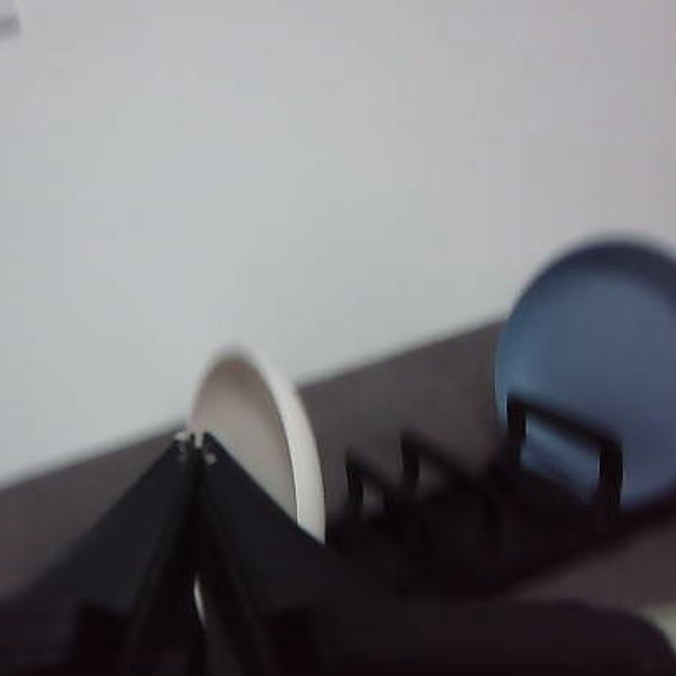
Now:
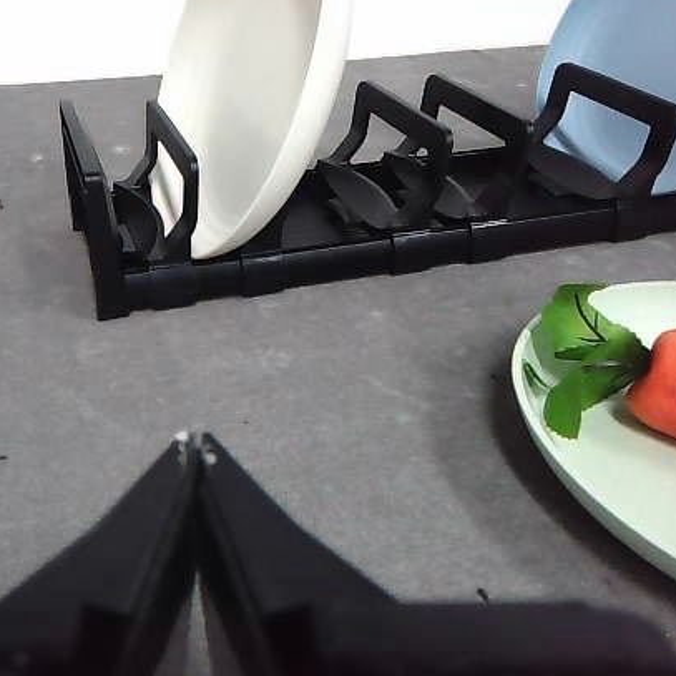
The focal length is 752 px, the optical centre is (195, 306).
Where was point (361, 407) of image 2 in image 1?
out of view
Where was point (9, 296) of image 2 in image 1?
out of view
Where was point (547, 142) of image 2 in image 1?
[519, 459]
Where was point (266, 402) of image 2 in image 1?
out of view
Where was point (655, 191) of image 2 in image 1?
[621, 510]
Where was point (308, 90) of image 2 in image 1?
hidden
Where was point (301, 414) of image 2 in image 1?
out of view
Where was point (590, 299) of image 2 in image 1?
hidden
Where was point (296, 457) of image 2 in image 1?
out of view
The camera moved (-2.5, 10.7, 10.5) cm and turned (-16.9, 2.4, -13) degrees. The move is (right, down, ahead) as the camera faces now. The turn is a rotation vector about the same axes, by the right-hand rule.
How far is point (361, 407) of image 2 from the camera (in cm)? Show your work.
In image 1: out of view, so can't triangulate
Estimated depth ≈ 32.8 cm
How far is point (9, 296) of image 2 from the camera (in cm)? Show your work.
In image 1: out of view, so can't triangulate
Estimated depth ≈ 40.6 cm
